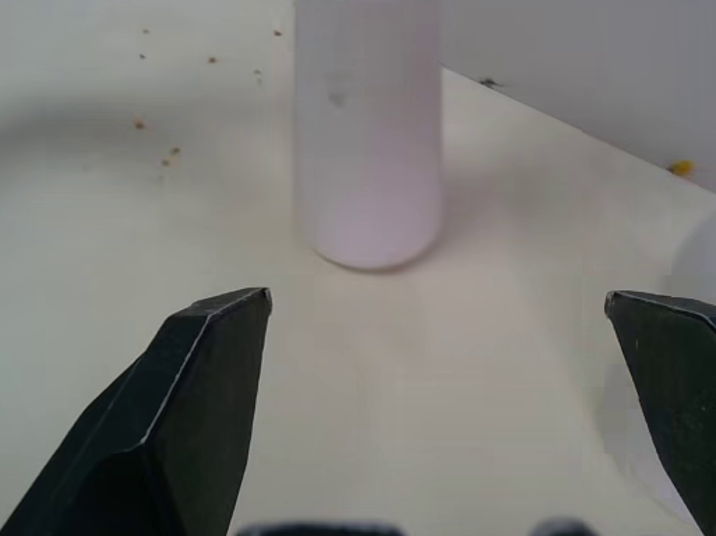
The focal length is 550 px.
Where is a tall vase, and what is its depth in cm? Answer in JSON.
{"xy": [367, 42], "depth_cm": 20.8}
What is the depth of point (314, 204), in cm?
27.2
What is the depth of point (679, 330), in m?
0.081
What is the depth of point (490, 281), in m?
0.292
